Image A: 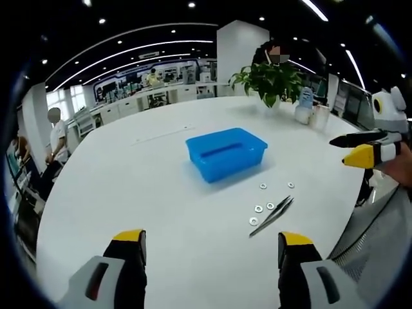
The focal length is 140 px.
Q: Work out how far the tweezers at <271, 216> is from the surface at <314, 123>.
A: Best guess: 61.2cm.
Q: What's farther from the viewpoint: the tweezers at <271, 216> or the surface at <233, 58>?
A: That's the surface at <233, 58>.
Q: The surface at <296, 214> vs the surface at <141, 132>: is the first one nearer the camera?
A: yes
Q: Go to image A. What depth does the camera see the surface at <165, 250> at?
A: About 17.3cm.
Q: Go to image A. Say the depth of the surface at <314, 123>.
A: 54.0cm from the camera.
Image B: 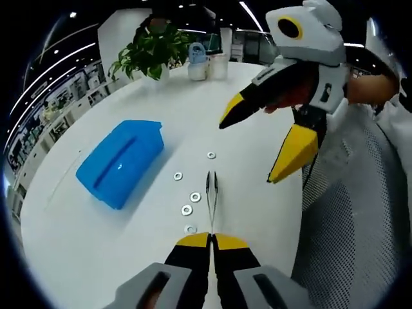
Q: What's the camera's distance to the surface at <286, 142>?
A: 8.8cm or so.
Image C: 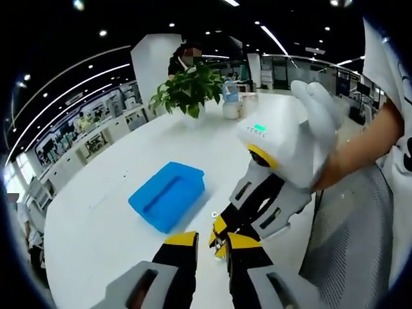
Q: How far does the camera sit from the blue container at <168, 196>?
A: The depth is 33.5cm.
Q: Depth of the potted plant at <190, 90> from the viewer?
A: Roughly 50.5cm.
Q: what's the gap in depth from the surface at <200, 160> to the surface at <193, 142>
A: The surface at <193, 142> is farther by 10.9cm.
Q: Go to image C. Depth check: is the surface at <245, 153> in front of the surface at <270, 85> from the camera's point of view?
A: yes
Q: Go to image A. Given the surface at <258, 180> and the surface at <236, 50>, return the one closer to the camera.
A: The surface at <258, 180> is closer to the camera.
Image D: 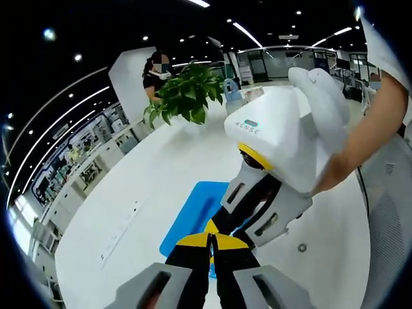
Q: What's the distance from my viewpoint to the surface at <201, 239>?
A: Roughly 9.4cm from the viewpoint.
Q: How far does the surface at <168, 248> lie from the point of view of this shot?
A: It's roughly 19.3cm from the lens.
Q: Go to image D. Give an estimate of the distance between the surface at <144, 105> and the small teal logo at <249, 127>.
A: Somewhere around 306.0cm.
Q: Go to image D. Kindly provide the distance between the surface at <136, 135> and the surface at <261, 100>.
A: Approximately 374.9cm.
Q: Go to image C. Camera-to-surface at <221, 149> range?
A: Looks like 47.9cm.
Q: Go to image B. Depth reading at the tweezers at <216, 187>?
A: 19.8cm from the camera.
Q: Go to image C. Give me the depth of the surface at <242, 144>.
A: Estimated at 48.8cm.
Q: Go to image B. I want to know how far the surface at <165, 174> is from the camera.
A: It's about 21.9cm away.
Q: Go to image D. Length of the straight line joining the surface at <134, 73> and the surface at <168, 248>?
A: It's about 310.8cm.
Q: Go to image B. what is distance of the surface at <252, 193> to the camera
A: I'd estimate 19.5cm.
